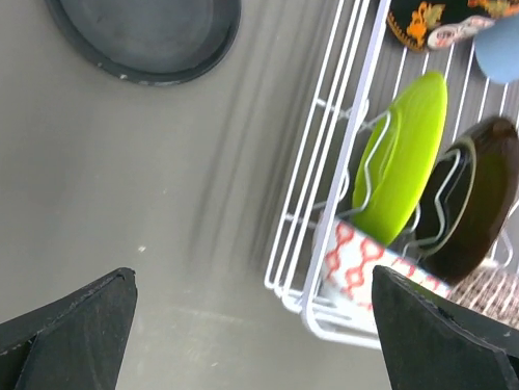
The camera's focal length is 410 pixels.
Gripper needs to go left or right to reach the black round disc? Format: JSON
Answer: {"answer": "left"}
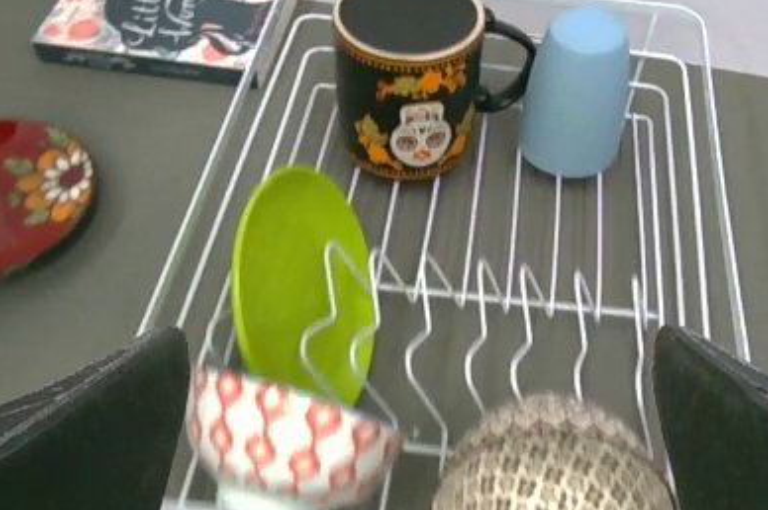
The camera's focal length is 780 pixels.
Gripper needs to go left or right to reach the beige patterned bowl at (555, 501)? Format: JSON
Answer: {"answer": "right"}
